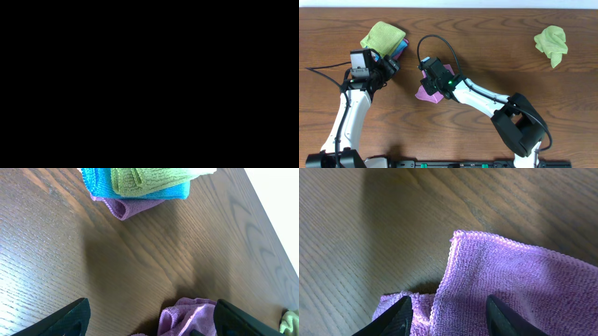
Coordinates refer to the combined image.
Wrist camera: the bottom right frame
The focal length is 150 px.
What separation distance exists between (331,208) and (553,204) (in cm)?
24.5

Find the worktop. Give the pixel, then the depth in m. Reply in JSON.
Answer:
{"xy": [355, 238], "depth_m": 0.169}

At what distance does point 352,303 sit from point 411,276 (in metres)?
0.069

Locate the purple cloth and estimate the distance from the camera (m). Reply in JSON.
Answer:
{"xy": [523, 280], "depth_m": 0.124}

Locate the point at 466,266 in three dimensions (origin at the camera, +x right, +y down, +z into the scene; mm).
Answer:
(15, 11, 116)

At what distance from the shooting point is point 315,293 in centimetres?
16.5

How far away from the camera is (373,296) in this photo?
15.5 cm

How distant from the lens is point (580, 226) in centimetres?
13.8

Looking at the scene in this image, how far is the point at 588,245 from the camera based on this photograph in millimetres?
134

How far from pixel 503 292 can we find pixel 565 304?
4.8 cm

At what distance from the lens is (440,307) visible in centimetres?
10.8

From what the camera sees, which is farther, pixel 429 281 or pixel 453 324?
pixel 429 281

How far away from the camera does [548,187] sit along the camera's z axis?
5.82 inches

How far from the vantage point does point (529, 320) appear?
0.116 meters

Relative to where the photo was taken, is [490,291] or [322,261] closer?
[490,291]

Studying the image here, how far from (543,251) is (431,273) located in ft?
0.321

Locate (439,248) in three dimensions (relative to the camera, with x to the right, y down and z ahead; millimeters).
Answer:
(-8, -3, 153)

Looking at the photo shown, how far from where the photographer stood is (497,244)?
0.118 meters

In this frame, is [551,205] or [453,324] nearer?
[453,324]
